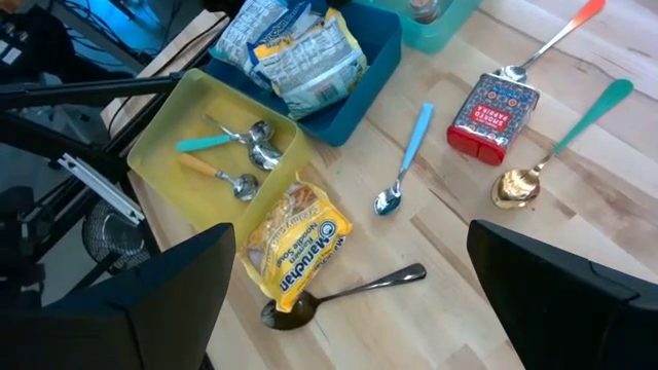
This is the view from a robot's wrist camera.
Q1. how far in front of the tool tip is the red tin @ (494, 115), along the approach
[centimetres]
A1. About 26.6 cm along the axis.

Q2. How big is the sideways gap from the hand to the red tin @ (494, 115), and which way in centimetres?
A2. Close to 16.8 cm right.

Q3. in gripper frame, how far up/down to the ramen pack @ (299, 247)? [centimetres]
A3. The gripper should go 15.4 cm down.

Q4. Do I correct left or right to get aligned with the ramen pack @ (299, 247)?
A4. It's left for the ramen pack @ (299, 247).

